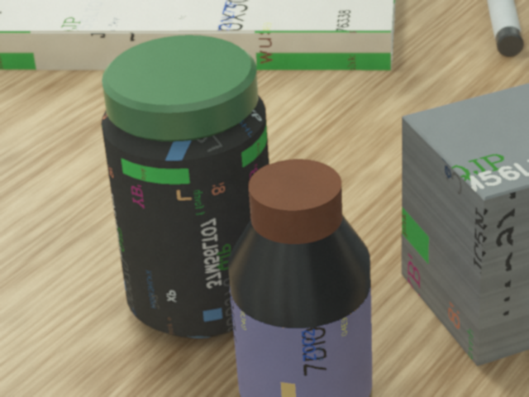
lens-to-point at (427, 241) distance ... 0.52 m
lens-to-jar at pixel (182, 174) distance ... 0.48 m
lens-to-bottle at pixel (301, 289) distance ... 0.43 m
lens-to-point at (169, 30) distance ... 0.70 m
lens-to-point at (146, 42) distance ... 0.51 m
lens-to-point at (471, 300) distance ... 0.49 m
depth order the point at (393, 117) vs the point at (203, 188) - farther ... the point at (393, 117)
